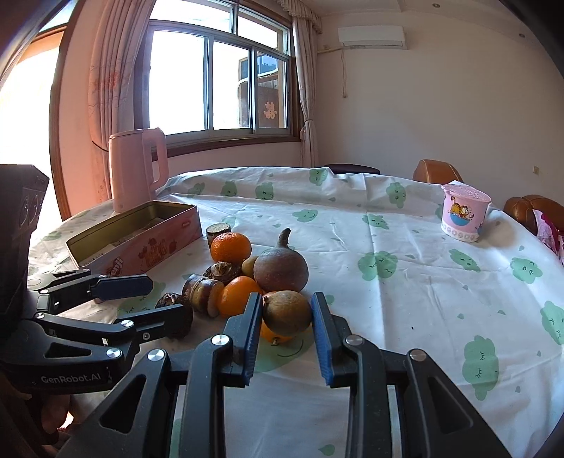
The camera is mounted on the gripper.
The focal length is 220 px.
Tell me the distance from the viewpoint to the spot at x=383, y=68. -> 1.652 m
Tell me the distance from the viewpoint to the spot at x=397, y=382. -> 0.057 m
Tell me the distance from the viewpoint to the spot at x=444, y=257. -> 0.248 m
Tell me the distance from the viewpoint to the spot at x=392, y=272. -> 0.222 m
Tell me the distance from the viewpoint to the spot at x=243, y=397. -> 0.109 m
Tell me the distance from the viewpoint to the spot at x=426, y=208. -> 0.380 m
